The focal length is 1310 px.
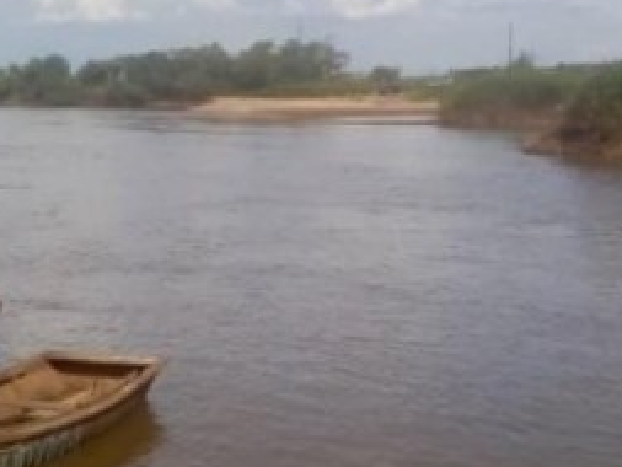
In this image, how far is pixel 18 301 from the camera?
1757 cm

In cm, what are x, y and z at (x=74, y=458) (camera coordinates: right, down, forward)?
(-188, 179, 1045)

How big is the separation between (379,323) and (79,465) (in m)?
6.65

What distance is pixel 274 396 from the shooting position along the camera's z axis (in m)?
12.6

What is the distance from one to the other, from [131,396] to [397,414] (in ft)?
8.07

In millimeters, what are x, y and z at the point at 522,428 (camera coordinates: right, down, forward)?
(1855, 1715, 11561)

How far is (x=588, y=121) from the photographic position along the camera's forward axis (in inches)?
1824

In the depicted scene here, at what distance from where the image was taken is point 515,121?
231 feet

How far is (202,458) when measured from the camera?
10.6m

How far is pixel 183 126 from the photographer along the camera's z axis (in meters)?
77.2

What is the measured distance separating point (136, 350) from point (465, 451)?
4.99 m

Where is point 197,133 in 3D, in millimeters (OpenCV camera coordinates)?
(-5825, -5125, 67376)

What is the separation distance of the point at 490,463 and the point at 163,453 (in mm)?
2647

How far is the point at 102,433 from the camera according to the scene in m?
10.9

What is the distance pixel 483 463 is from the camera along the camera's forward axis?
34.5 ft

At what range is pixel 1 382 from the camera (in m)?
11.2

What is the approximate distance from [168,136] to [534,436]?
54.3 metres
